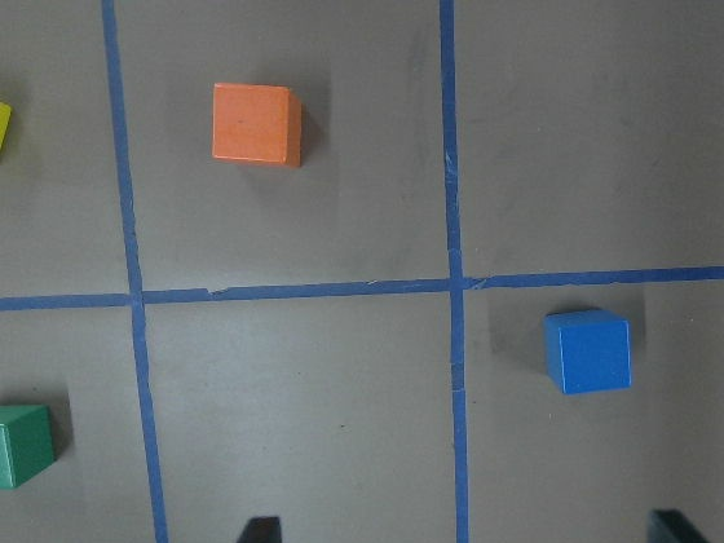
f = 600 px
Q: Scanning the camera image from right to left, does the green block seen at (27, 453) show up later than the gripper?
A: Yes.
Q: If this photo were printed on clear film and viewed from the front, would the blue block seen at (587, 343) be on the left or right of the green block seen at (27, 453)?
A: Right.
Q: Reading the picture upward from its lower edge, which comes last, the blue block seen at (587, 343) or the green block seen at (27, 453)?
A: The blue block.
